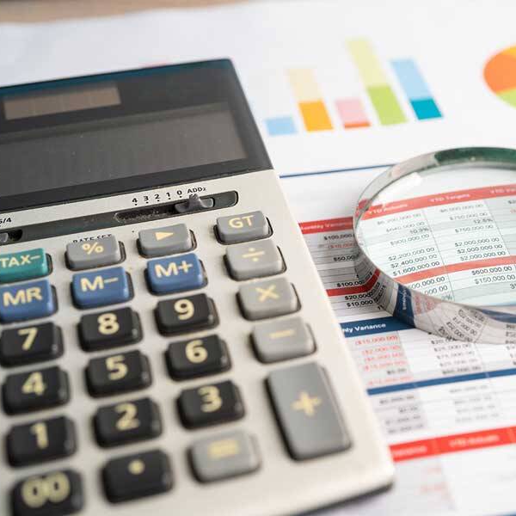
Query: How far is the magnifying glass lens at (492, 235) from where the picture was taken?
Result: 33 centimeters.
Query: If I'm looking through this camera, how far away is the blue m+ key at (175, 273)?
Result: 29 centimeters.
